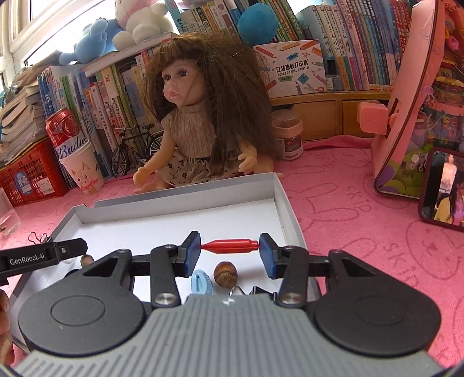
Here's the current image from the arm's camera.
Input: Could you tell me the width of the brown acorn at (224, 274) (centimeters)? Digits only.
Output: 1.9
